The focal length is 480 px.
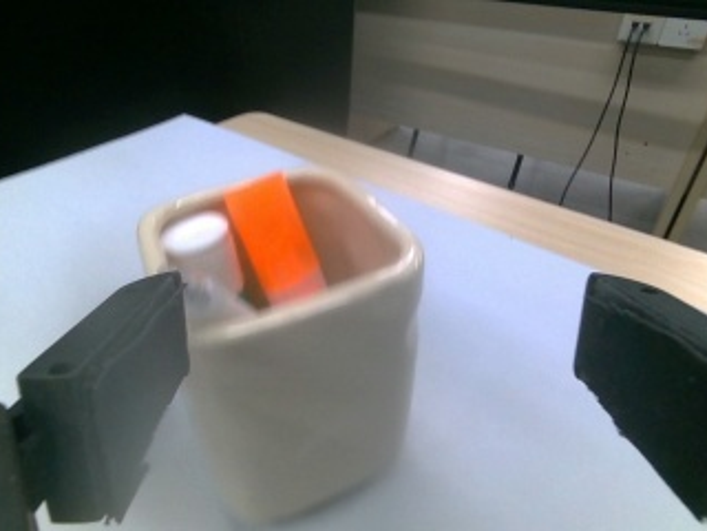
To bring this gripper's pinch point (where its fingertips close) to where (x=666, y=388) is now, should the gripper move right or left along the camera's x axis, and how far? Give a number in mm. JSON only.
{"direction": "right", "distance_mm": 44}

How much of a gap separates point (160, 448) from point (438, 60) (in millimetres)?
1424

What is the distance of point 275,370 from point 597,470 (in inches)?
6.09

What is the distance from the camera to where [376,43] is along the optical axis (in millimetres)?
1487

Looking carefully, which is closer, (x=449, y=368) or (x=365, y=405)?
(x=365, y=405)

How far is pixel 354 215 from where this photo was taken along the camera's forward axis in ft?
0.576

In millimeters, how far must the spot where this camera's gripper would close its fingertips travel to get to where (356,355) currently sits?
38

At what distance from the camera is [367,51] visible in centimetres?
151.9

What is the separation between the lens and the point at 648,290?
0.292 ft

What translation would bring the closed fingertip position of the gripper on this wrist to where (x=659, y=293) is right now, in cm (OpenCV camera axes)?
(5.0, -0.1, -2.5)

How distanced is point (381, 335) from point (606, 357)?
0.067 m

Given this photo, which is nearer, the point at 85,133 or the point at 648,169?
the point at 85,133

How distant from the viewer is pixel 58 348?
0.067 meters

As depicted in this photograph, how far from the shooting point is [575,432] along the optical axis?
21.9cm

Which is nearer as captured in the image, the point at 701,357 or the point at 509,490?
the point at 701,357

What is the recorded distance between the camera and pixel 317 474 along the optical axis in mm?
174

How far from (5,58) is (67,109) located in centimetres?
9.2

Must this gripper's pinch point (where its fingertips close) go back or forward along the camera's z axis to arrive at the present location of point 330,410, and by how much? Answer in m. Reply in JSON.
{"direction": "forward", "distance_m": 0.042}

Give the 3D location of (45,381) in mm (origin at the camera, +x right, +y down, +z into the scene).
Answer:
(-39, 15, 59)

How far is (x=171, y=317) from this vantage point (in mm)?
87

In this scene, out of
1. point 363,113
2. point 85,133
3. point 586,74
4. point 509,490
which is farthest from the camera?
point 363,113

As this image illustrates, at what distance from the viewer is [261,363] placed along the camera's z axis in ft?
0.422

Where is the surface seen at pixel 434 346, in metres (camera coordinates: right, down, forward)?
(0.043, 0.043, 0.261)

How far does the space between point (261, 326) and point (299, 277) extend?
0.186 ft

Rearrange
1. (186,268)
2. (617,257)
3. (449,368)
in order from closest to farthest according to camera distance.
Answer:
(186,268)
(449,368)
(617,257)

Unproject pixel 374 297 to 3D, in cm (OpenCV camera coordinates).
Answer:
(0.6, 0.9, 13.5)

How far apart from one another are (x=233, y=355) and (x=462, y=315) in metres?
0.183
